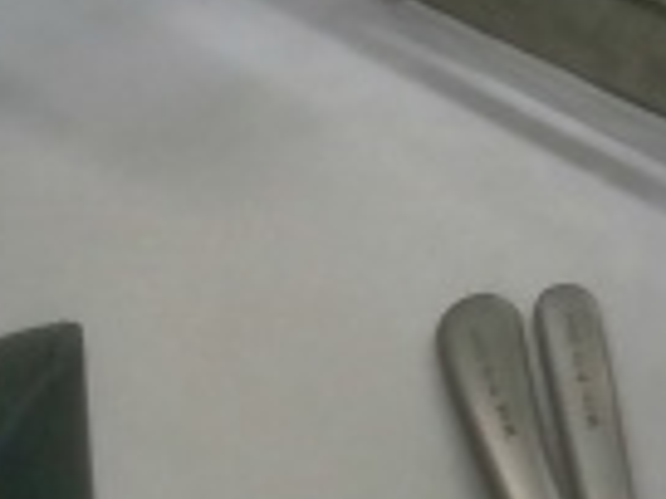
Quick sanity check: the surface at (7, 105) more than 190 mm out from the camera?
yes

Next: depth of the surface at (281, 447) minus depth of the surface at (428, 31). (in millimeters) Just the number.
-86

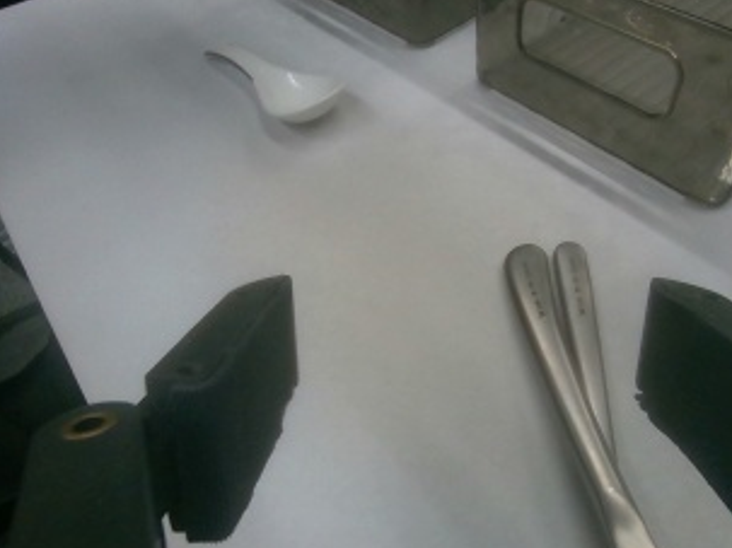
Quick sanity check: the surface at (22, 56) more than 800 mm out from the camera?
no

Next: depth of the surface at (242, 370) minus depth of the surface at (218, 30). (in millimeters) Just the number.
-293

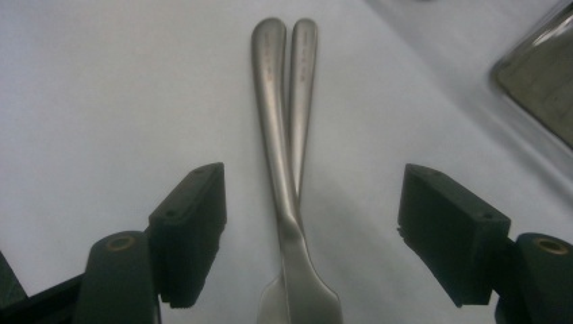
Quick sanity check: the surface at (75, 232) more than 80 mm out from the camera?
yes

